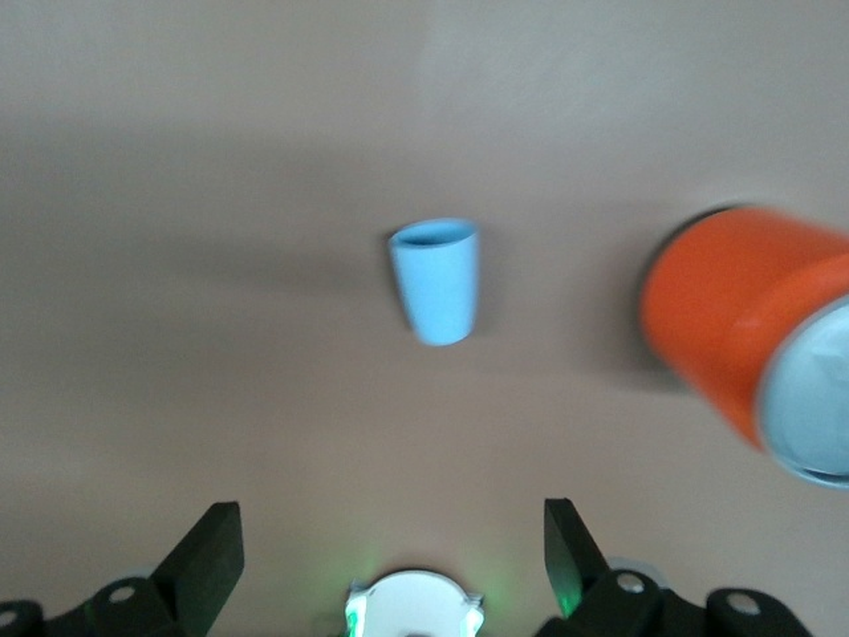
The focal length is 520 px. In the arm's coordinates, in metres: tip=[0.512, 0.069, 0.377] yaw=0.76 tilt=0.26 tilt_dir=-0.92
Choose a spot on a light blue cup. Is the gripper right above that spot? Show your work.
Light blue cup: pixel (434, 252)
Going straight down, the gripper lands at: (421, 256)
Offset right in the picture ≈ 0.012 m
Offset up in the picture ≈ 0.004 m
Picture right, in the arm's axes = (cos(yaw), sin(yaw)) = (cos(0.76), sin(0.76)) = (0.725, 0.689)
Picture up, in the arm's axes = (-sin(yaw), cos(yaw)) = (-0.689, 0.725)
Move = offset right × picture right + offset up × picture up = 0.012 × (0.725, 0.689) + 0.004 × (-0.689, 0.725) = (0.006, 0.011) m
New position = tip + move = (0.512, 0.069) + (0.006, 0.011) = (0.518, 0.080) m
Length of the move = √(0.006² + 0.011²) = 0.013 m
Lined up (within 0.02 m)? 0.013 < 0.02, so yes
